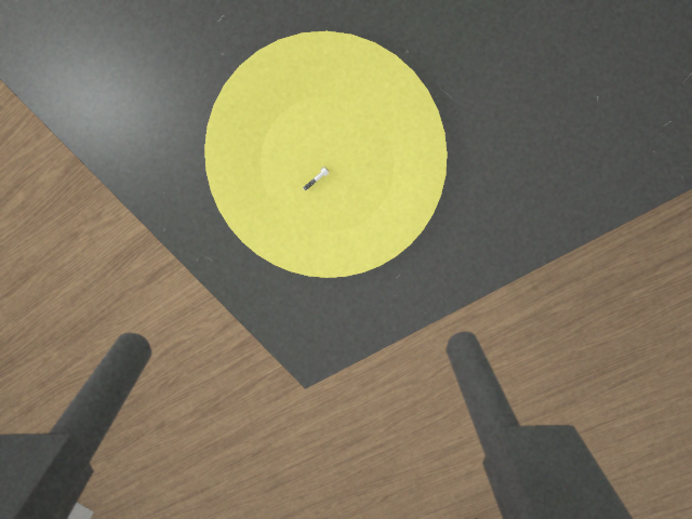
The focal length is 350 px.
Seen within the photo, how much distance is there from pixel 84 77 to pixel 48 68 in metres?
0.04

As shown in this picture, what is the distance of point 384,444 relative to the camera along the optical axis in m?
1.75

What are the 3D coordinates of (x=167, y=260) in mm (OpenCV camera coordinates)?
(-654, 2, 1282)

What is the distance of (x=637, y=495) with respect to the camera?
197.1cm

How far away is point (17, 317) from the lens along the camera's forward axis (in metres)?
1.38

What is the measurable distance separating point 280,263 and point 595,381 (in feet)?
5.73

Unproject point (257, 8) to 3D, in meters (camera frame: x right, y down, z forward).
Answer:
(-0.085, -0.243, 0.339)

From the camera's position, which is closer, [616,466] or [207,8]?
[207,8]

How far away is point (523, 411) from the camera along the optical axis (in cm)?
165.9

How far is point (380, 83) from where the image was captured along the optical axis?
359 millimetres

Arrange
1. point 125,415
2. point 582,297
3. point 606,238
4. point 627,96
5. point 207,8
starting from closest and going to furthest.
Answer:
point 207,8
point 627,96
point 606,238
point 582,297
point 125,415

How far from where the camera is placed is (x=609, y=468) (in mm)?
1860

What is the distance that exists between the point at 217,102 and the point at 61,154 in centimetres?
109.6

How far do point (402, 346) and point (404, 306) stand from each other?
103.9cm

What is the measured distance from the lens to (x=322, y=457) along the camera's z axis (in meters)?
1.78

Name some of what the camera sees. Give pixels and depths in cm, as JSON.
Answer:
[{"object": "plate", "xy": [337, 129], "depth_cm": 38.5}, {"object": "bolt", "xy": [317, 177], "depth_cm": 40.0}]

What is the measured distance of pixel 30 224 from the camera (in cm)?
121.4

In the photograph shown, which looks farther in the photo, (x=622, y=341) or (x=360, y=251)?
(x=622, y=341)
